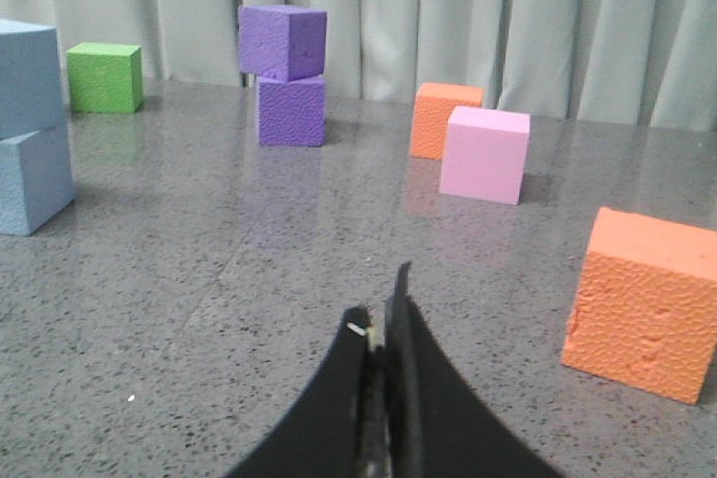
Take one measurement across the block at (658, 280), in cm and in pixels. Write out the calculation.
True size ≈ 7.8 cm
Opposite edges: (630, 385), (674, 223)
Size in pixels = √((674 − 630)² + (385 − 223)²) = 168 px
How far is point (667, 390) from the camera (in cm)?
25.9
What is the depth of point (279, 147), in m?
0.566
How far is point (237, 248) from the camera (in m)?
0.369
